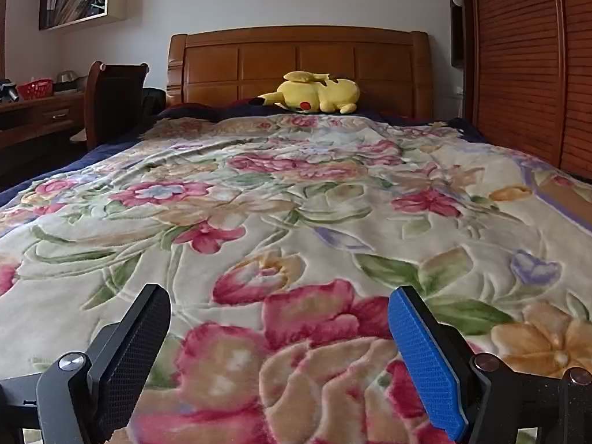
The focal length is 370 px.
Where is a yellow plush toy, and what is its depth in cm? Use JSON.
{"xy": [305, 91], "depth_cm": 165.4}
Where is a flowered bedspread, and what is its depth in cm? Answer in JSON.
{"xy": [280, 430], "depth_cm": 20.2}
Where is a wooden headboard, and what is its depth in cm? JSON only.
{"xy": [216, 68], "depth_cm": 185.6}
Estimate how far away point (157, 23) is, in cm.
188.5
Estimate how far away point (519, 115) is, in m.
1.095
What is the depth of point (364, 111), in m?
1.676
